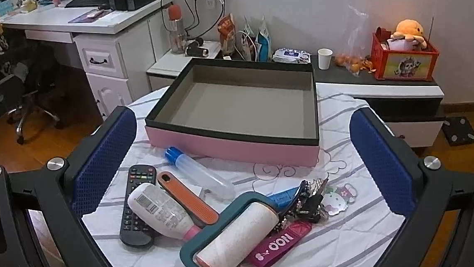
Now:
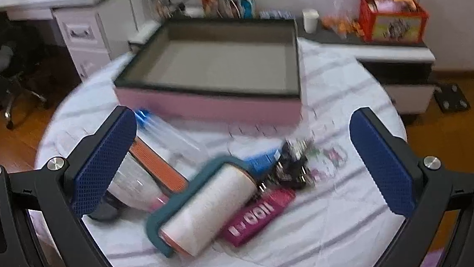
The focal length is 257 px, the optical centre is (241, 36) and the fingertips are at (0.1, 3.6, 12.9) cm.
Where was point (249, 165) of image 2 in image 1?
[272, 202]
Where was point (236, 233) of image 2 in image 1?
[261, 258]
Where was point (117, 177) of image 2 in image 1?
[151, 208]
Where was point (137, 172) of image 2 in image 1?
[172, 205]
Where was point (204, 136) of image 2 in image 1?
[231, 175]
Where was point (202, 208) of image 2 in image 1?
[233, 237]
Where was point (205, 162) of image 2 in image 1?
[234, 199]
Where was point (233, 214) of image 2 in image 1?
[259, 243]
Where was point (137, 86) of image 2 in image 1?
[166, 127]
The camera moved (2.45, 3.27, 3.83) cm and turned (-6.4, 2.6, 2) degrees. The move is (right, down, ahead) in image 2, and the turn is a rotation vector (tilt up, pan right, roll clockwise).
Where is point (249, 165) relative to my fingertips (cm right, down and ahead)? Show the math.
In image 1: (272, 202)
Lens distortion: too large to triangulate
Depth ~ 24.5 cm
Right of the camera ~ 0.9 cm
Down from the camera ~ 13.5 cm
Offset = (right, down, depth) - fingertips = (0.9, 13.5, 24.5) - (0.1, 3.6, 12.9) = (0.8, 9.9, 11.6) cm
Between the fingers? no
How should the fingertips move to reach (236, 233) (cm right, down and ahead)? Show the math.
In image 1: (261, 258)
Lens distortion: too large to triangulate
Depth ~ 18.6 cm
Right of the camera ~ -0.4 cm
Down from the camera ~ 18.2 cm
Offset = (right, down, depth) - fingertips = (-0.4, 18.2, 18.6) - (0.1, 3.6, 12.9) = (-0.5, 14.6, 5.7) cm
Between the fingers? no
